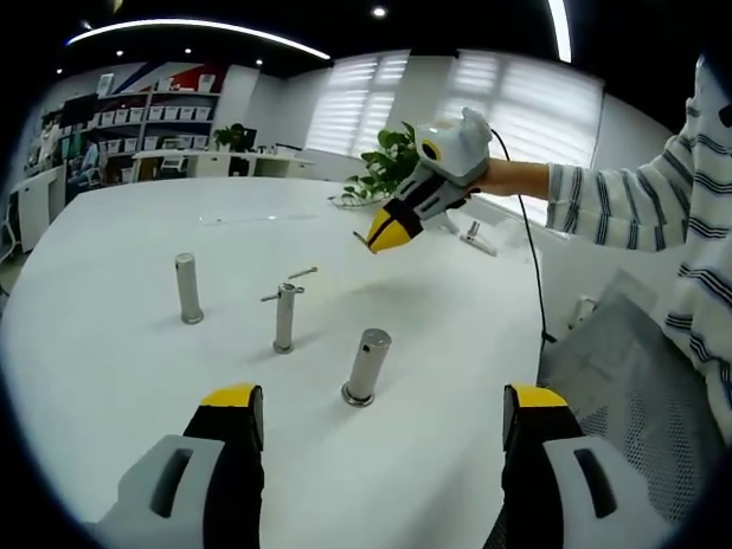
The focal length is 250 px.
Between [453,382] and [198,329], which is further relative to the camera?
[453,382]

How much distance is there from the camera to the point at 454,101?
2.200 meters

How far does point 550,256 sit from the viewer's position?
1863 millimetres

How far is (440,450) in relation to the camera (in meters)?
0.152

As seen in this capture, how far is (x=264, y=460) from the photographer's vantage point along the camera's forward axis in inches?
4.60

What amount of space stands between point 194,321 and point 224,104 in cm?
545.8

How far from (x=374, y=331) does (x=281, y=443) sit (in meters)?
0.102

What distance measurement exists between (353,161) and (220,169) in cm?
177.8

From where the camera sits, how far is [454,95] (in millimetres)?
2178

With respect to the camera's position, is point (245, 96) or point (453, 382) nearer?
point (453, 382)

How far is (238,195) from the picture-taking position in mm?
652

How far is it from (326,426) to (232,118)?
220.37 inches

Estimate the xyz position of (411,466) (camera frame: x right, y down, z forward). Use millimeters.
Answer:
(30, 134, 136)

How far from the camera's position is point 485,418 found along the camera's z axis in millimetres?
186

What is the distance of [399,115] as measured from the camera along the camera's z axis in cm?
268.0

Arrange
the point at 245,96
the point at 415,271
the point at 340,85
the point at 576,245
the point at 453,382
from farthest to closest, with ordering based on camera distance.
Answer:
the point at 245,96
the point at 340,85
the point at 576,245
the point at 415,271
the point at 453,382

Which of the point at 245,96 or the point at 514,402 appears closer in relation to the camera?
the point at 514,402

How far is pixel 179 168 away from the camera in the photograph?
3083 mm

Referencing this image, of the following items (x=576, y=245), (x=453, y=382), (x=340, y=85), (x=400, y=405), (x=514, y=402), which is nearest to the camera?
(x=514, y=402)

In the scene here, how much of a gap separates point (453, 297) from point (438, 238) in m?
0.414

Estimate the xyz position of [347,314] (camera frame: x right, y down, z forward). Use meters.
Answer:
(-0.021, 0.046, 0.288)

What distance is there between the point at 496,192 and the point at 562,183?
0.093 m

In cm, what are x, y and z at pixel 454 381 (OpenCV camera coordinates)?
(8.8, 10.8, 22.6)
